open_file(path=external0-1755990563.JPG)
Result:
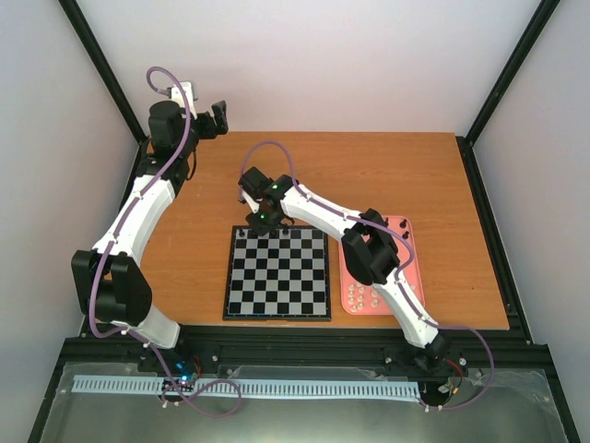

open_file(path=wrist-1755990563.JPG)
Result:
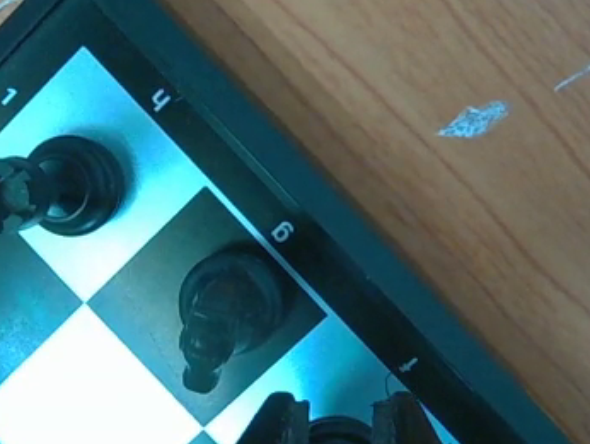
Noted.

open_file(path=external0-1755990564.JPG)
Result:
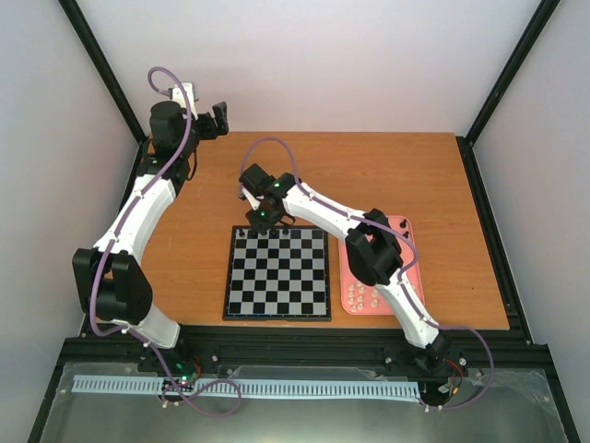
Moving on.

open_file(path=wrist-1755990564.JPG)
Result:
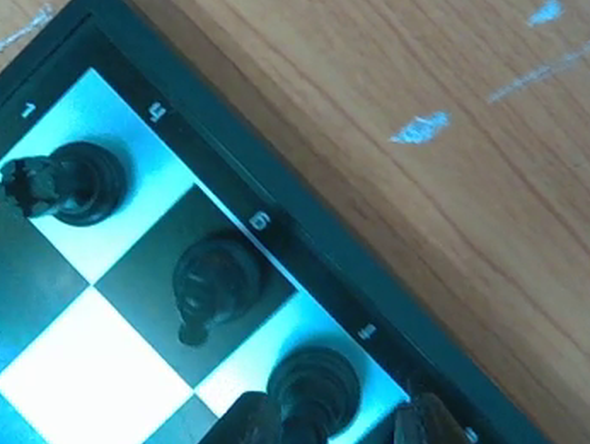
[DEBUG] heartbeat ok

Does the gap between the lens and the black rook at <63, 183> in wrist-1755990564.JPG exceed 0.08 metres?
yes

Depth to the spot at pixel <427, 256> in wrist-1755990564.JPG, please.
0.154 metres from the camera.

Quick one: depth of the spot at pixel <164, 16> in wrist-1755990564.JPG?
0.155 metres or so.

